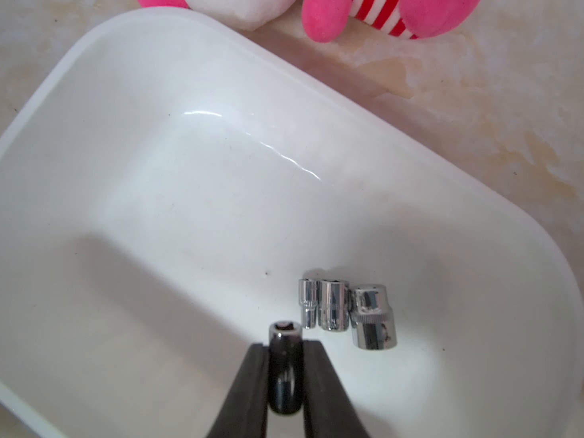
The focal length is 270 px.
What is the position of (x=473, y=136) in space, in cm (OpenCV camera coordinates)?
(12.4, -5.3, 18.9)

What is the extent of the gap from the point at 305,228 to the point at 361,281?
4.6cm

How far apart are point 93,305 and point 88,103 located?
0.346 feet

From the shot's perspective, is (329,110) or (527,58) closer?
(329,110)

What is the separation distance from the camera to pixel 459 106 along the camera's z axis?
19.1 centimetres

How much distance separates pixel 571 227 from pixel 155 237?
272 millimetres

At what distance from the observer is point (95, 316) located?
0.149 m

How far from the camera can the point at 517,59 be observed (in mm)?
198

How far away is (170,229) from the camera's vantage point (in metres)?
0.170

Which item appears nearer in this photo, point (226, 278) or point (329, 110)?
point (329, 110)

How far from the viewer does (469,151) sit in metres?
0.187

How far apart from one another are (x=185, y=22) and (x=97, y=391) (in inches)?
6.27

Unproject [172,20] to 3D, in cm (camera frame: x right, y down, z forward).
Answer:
(-5.6, -8.6, 12.1)

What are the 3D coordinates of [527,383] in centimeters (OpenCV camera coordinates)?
(9.5, 6.2, 11.5)

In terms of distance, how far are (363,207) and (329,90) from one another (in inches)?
3.04

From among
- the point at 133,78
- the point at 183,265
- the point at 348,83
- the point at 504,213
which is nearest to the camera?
the point at 504,213

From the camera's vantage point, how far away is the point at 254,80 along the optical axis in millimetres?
134

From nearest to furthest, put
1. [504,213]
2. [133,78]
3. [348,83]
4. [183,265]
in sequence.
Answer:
[504,213] < [133,78] < [183,265] < [348,83]

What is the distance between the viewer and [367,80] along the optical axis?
19.0 centimetres

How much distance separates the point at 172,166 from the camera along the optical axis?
174 millimetres

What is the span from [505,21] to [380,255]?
19.1 centimetres

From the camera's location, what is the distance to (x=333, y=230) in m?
0.173

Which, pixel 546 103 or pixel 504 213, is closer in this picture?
pixel 504 213
